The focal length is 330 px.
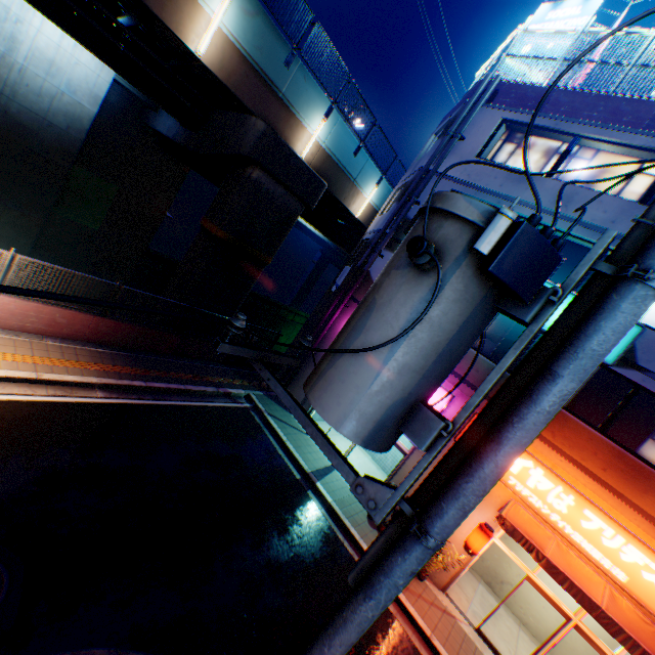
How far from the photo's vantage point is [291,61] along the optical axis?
38.8 ft

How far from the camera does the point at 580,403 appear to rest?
9656 mm

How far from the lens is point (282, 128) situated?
13031mm

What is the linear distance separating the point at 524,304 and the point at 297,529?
962 centimetres

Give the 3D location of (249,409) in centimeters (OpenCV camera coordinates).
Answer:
(-316, 332, 1321)

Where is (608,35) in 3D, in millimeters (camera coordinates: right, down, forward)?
(1218, -1267, 1420)

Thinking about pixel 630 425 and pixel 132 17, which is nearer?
pixel 630 425

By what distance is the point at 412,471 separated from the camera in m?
2.08

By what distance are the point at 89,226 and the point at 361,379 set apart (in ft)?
79.5

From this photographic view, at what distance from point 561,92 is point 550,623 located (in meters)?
18.0

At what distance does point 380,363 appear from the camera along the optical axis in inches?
79.1

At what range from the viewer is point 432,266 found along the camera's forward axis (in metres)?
1.93

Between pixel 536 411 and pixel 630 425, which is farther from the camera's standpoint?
pixel 630 425

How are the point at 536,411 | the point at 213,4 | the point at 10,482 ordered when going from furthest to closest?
the point at 213,4, the point at 10,482, the point at 536,411

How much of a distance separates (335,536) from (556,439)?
702 cm

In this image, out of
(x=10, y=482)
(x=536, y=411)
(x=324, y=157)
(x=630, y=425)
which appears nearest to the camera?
(x=536, y=411)

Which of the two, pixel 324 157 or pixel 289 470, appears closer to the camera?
pixel 289 470

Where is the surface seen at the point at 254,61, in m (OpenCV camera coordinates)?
(-2.49, -9.05, 11.16)

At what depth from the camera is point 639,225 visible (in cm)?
183

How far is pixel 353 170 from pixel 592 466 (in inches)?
590

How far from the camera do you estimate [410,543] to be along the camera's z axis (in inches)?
76.5

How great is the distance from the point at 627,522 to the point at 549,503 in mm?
1753

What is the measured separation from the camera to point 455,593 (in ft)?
34.9
